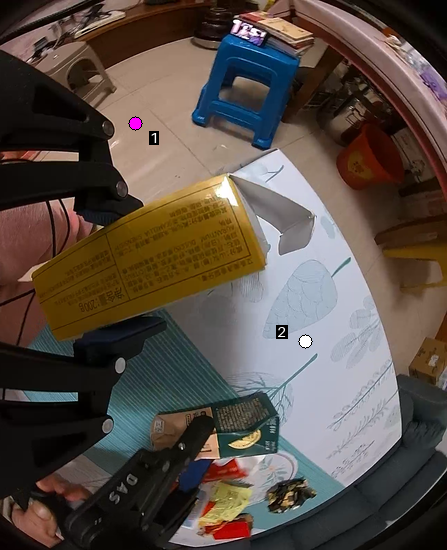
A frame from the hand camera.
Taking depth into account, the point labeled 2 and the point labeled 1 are 108.4cm apart.
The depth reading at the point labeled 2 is 17.9cm.
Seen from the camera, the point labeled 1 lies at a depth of 77.2cm.
